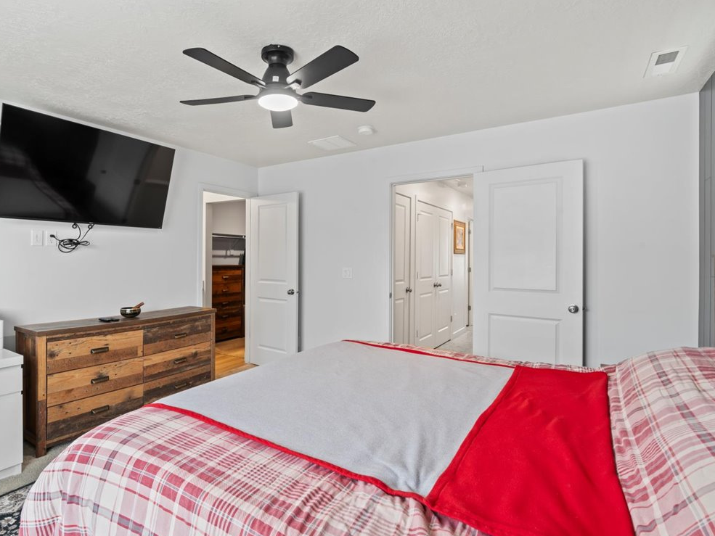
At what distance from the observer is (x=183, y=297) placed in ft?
13.0

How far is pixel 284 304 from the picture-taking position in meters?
4.51

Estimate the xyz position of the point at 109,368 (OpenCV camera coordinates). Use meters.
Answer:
(-1.84, 0.74, 2.86)

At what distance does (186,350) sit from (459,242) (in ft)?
15.5

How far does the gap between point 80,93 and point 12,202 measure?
906mm

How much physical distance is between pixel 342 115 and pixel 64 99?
1.98 meters

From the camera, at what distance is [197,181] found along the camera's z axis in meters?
4.06

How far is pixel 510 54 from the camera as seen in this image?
2.22 meters

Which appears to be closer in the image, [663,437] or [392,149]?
[663,437]

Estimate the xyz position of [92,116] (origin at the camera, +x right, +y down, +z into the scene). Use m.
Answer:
(-2.09, -1.19, 2.99)

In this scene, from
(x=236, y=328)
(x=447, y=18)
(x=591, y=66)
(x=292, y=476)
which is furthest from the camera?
(x=236, y=328)

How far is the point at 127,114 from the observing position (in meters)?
2.96

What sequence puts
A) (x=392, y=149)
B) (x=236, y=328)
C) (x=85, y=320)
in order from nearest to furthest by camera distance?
(x=85, y=320) → (x=392, y=149) → (x=236, y=328)

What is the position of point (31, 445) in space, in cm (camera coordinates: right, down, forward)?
(-226, 123, 264)

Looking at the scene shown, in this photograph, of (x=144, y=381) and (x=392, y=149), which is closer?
(x=144, y=381)

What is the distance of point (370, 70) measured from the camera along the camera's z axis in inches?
92.6

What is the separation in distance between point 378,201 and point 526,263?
152cm

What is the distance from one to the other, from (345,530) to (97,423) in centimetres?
279

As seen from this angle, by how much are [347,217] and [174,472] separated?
340 cm

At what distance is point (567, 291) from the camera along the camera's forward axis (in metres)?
3.11

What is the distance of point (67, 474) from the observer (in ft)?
3.85

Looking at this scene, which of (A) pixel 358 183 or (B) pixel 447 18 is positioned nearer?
(B) pixel 447 18

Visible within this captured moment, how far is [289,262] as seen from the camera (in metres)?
4.47
